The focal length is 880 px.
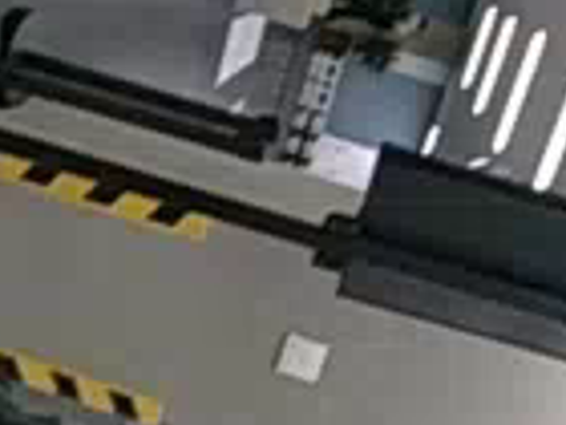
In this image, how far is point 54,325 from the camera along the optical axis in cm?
257.0

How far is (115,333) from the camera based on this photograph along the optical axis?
2.55 meters

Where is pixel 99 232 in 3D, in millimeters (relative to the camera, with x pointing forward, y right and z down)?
(2472, -507, 58)

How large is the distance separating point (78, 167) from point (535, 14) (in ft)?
19.73

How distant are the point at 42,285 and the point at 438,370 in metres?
1.15

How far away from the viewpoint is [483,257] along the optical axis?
1655 mm

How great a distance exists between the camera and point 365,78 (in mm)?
8888

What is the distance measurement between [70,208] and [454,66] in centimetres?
687.1

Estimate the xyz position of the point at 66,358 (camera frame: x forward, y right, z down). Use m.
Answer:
(2.595, -0.630, 0.430)

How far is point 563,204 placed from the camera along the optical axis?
1665 mm

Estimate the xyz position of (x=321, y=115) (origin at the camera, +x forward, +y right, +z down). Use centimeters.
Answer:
(862.5, 38.9, -94.5)

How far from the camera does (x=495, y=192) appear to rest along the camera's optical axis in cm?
167.3

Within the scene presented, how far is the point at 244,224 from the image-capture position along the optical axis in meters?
1.65

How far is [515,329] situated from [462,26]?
743.9cm

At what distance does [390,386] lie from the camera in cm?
246.9

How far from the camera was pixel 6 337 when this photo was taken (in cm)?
260.6
